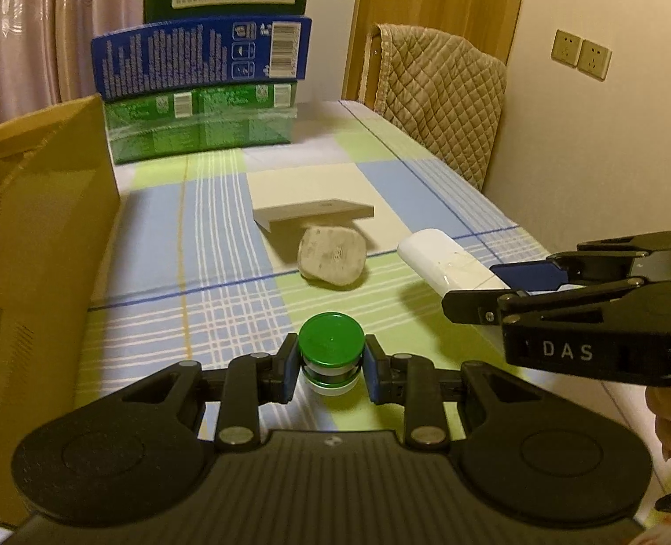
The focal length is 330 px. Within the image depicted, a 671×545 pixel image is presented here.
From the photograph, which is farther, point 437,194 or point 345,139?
point 345,139

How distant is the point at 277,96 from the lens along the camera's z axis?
1.253 feet

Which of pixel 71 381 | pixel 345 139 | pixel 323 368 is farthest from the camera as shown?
pixel 345 139

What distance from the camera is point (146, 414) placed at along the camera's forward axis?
0.201ft

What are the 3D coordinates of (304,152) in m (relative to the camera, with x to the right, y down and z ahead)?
(-0.043, -0.164, 0.427)

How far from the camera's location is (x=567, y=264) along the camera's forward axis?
0.510 feet

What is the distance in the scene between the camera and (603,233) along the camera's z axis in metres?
0.599

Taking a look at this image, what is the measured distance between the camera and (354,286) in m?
0.264

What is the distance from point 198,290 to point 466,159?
0.766 m

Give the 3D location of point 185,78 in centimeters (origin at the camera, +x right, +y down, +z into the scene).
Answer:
(-18.3, -23.5, 32.0)

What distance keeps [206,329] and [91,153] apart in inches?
7.43

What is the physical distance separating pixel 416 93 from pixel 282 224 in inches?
21.47

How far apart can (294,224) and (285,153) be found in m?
0.219

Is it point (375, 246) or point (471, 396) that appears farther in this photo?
point (375, 246)

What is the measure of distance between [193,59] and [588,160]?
2.754 feet

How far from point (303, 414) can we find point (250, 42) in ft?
1.297

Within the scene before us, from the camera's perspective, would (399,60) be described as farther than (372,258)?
Yes

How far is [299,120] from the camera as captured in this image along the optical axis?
519mm

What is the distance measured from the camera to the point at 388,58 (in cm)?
53.4

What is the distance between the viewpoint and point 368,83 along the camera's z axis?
0.597 m

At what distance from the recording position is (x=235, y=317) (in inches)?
8.94

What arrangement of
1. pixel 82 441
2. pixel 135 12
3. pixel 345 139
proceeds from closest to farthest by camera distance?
1. pixel 82 441
2. pixel 345 139
3. pixel 135 12

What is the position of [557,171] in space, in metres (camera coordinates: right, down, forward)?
(0.580, -0.258, 0.685)
